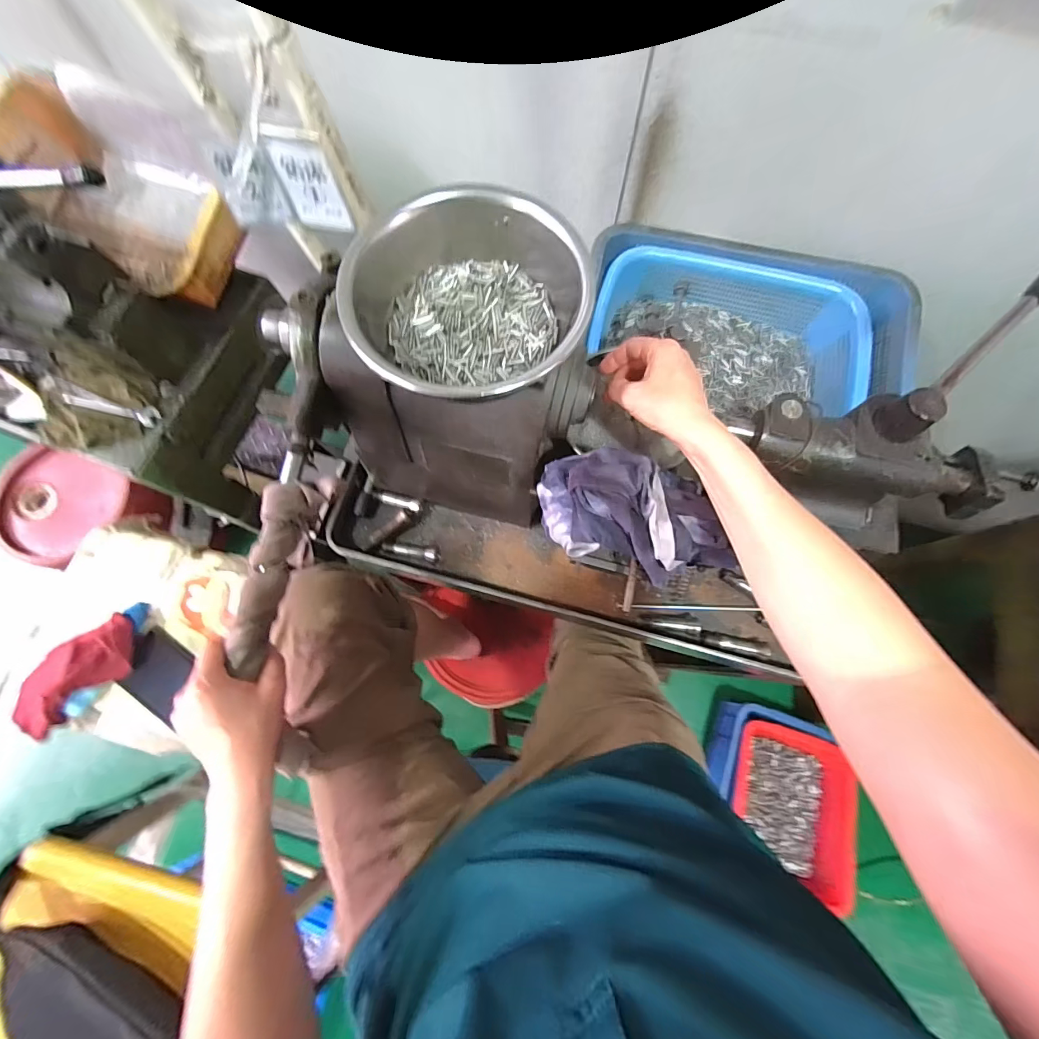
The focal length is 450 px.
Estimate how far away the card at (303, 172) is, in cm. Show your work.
Opposite edges: (261, 123), (356, 230)
Actual span: about 14.8 cm
Span in pixels = sqrt((356 - 261)^2 + (230 - 123)^2) = 143 px
Depth = focal length * actual span / span in pixels = 450 * 14.8 / 143 = 46.6 cm
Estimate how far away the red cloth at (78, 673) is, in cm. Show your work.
Opposite edges: (12, 722), (134, 627)
Actual span: about 19.2 cm
Span in pixels = sqrt((134 - 12)^2 + (722 - 627)^2) = 155 px
Depth = focal length * actual span / span in pixels = 450 * 19.2 / 155 = 55.7 cm
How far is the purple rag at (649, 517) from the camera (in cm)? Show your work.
Opposite edges: (536, 493), (736, 560)
Actual span: about 18.9 cm
Span in pixels = sqrt((736 - 536)^2 + (560 - 493)^2) = 211 px
Depth = focal length * actual span / span in pixels = 450 * 18.9 / 211 = 40.3 cm
